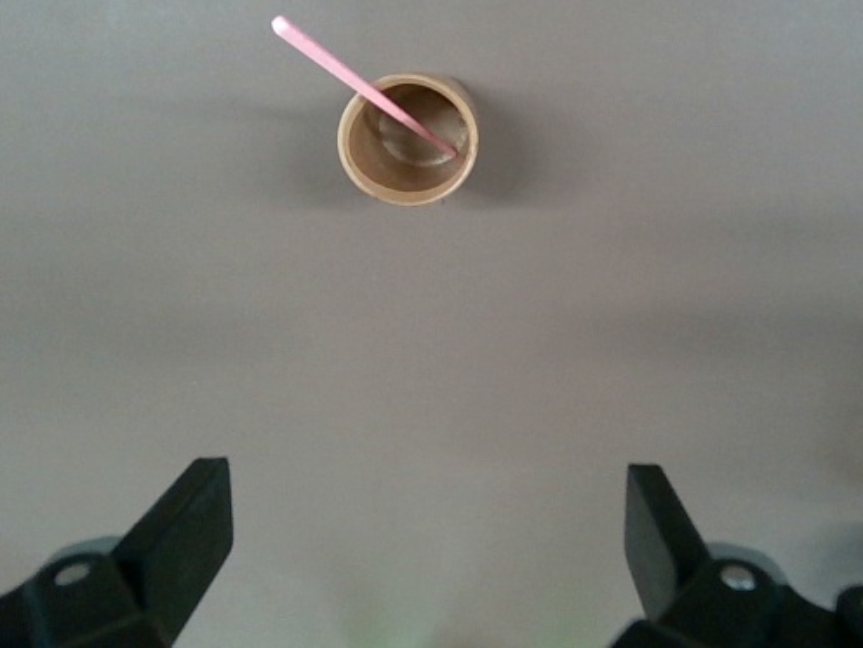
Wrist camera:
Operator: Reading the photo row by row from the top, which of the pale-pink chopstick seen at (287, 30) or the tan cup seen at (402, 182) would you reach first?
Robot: the pale-pink chopstick
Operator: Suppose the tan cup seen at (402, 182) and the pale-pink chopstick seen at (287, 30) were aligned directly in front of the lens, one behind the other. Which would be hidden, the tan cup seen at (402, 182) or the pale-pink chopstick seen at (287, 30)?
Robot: the tan cup
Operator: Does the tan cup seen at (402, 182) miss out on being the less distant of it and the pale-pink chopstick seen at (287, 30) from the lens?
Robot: yes
